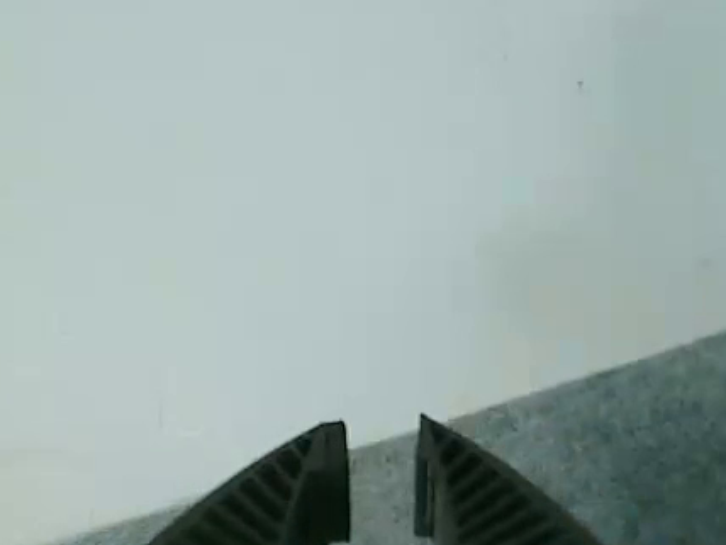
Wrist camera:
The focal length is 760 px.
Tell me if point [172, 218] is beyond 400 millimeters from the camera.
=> No
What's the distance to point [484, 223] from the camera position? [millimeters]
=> 271 millimeters
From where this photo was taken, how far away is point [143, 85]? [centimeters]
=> 23.2 centimeters
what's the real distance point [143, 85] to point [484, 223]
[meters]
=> 0.120 meters
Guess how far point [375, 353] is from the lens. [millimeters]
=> 309 millimeters
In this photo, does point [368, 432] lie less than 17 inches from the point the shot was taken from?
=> Yes
